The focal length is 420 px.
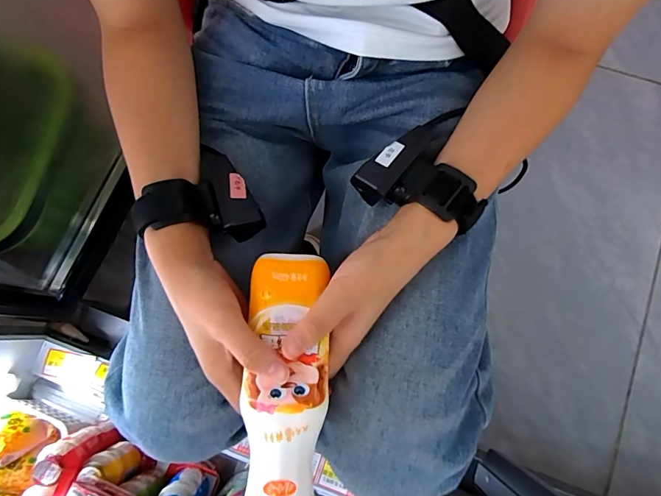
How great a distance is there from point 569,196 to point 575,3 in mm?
623

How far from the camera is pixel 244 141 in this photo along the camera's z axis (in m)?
0.387

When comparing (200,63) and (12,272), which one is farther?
(12,272)

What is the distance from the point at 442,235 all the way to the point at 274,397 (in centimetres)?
16.2

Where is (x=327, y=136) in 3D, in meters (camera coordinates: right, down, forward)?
(-0.003, -0.117, 0.442)

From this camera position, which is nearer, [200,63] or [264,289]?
[264,289]

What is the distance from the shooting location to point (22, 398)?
1.938 feet

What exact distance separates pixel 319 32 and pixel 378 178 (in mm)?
125

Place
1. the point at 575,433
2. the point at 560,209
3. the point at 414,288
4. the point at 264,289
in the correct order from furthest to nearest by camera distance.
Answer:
the point at 560,209
the point at 575,433
the point at 414,288
the point at 264,289

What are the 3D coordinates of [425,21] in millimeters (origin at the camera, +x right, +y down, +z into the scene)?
(76, -181, 340)

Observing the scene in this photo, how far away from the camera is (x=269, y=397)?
0.268 m

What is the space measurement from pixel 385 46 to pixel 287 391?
0.270 metres

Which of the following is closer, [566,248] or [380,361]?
[380,361]

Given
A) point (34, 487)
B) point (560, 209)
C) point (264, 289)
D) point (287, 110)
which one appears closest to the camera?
point (264, 289)

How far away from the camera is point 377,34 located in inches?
13.01

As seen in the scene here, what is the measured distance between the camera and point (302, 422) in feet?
0.880

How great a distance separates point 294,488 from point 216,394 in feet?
0.333

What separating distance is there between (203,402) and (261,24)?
314 millimetres

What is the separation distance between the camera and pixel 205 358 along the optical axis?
0.291 metres

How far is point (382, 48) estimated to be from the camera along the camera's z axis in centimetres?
33.5

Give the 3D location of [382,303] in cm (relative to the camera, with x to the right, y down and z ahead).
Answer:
(3.7, 4.0, 30.5)

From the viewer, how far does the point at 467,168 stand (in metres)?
0.313

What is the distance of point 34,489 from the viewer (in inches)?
17.66
